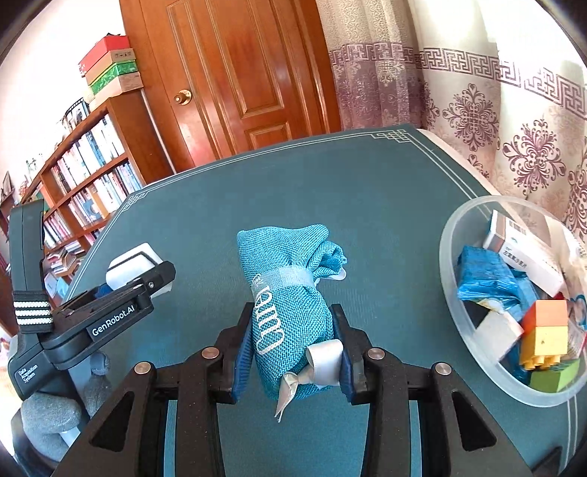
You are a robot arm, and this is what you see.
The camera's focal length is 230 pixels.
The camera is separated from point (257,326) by 9.4 cm.
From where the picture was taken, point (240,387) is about 6.7 cm away.
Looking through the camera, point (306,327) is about 9.0 cm away.
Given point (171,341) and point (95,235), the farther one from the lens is point (95,235).
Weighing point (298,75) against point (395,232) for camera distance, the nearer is point (395,232).
